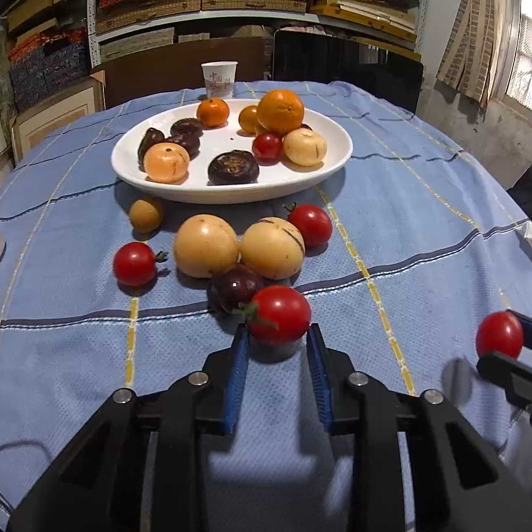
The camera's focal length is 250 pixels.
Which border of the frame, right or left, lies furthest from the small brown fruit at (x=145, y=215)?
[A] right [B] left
A
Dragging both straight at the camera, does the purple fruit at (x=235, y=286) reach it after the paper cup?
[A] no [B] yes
A
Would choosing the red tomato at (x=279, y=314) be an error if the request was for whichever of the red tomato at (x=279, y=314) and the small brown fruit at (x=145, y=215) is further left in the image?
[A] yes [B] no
A
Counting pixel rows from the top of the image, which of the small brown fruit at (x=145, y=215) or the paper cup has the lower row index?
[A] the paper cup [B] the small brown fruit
A
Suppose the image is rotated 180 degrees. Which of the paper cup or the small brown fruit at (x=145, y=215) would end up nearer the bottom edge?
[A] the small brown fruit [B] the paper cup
B
